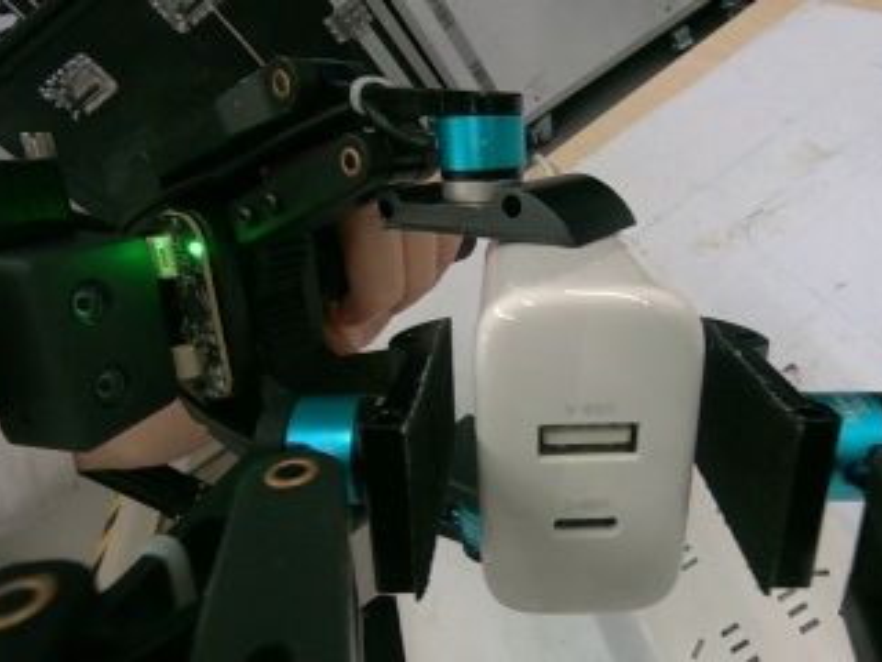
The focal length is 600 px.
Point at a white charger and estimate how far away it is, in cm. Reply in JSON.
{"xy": [588, 357], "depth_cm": 9.1}
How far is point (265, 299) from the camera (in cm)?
14.9
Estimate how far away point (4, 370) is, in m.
0.124
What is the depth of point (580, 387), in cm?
9.2
